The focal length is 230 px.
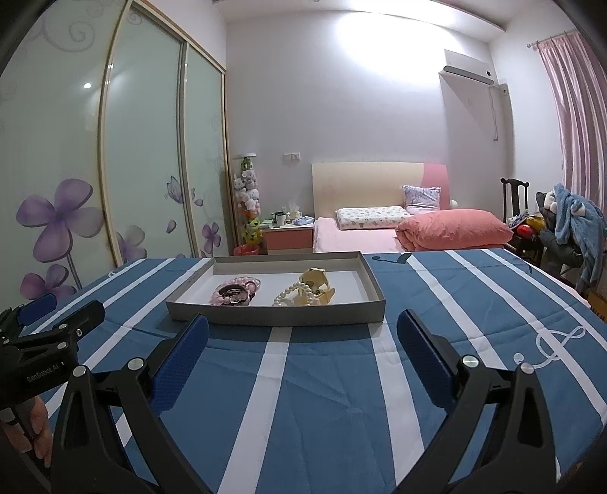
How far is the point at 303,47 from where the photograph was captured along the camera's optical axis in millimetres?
1881

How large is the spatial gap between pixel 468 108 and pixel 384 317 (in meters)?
3.003

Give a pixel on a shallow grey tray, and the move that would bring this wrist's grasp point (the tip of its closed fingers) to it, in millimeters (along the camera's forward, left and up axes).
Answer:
(273, 315), offset (173, 41, -55)

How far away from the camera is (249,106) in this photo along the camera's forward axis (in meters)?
2.127

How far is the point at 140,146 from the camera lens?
1.029 metres

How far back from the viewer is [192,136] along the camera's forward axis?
1.575 m

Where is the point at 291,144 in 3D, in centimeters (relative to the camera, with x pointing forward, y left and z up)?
(222.7, 12.1, 103.6)

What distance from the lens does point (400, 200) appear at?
2208mm

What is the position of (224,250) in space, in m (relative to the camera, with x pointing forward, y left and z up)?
(2.217, 0.780, -0.034)

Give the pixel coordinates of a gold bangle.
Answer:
(319,283)

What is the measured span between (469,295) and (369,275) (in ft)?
0.624

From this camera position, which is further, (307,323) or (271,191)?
(271,191)

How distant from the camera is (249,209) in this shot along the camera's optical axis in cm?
222.3

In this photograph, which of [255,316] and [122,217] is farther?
[122,217]

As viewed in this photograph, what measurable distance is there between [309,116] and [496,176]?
239.9 cm

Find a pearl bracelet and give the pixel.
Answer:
(292, 298)

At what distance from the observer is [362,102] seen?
2.038m

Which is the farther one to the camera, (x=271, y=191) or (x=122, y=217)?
(x=271, y=191)

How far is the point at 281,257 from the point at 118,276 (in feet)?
1.559

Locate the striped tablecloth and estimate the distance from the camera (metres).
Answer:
(474,312), 0.279 metres

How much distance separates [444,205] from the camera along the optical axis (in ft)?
7.060
